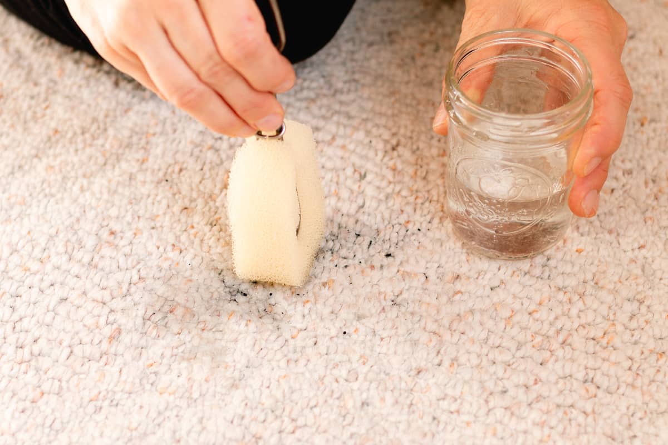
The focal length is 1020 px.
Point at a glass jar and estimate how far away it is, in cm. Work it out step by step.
Location: (514, 139)
Endpoints: (504, 257), (524, 29)
Size in pixels = √((524 − 504)² + (257 − 29)²) = 229 px
True size ≈ 12.7 cm
Distance from the camera = focal length × true size / size in pixels = 1020 × 12.7 / 229 = 56.6 cm
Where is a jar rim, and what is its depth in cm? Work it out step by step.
Location: (508, 32)
Endpoints: (448, 68), (591, 74)
Size in pixels = √((591 − 448)² + (74 − 68)²) = 143 px
True size ≈ 7.5 cm
Distance from the camera = focal length × true size / size in pixels = 1020 × 7.5 / 143 = 53.5 cm
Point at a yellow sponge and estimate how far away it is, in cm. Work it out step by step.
Location: (276, 207)
Endpoints: (271, 282), (286, 120)
Size in pixels = √((286 − 271)² + (282 − 120)²) = 163 px
True size ≈ 8.9 cm
Distance from the camera = focal length × true size / size in pixels = 1020 × 8.9 / 163 = 55.7 cm
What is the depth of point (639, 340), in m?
0.560
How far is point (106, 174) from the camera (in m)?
0.649
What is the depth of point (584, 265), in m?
0.590
